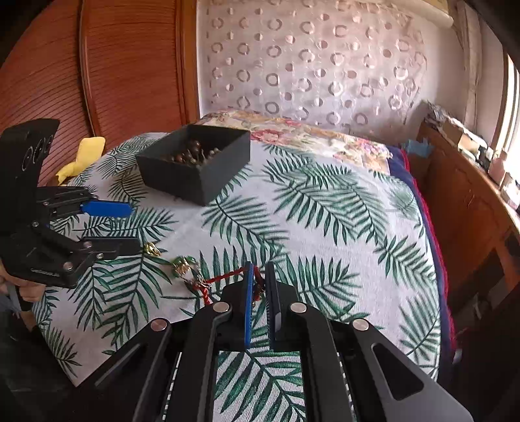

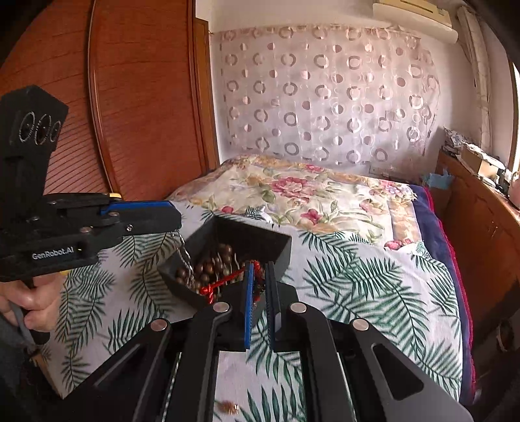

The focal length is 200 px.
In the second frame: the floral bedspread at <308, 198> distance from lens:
100.7 centimetres.
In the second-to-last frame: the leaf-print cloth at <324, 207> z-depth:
24.8 centimetres.
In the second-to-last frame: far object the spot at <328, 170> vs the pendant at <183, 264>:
The spot at <328, 170>.
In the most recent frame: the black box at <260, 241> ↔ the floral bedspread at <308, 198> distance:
78.4 centimetres.
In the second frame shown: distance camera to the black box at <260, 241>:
28.0 centimetres.
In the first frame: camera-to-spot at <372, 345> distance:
5.3 centimetres.
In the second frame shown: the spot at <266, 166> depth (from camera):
136.3 centimetres.
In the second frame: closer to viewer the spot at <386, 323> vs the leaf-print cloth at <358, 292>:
The spot at <386, 323>.
